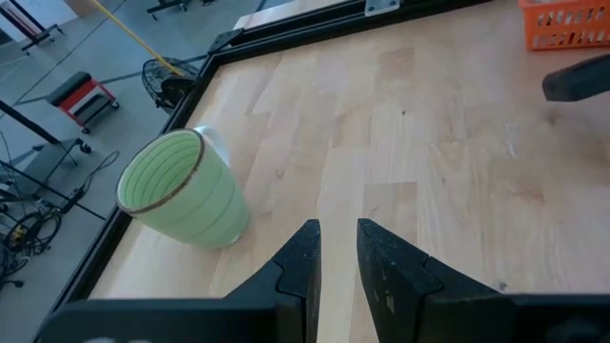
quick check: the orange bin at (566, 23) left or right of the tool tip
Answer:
right
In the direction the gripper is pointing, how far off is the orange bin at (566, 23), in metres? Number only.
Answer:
0.222
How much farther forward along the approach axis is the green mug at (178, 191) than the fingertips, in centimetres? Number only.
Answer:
11.6
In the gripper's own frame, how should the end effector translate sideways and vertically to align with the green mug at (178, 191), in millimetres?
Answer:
left: 107; down: 36
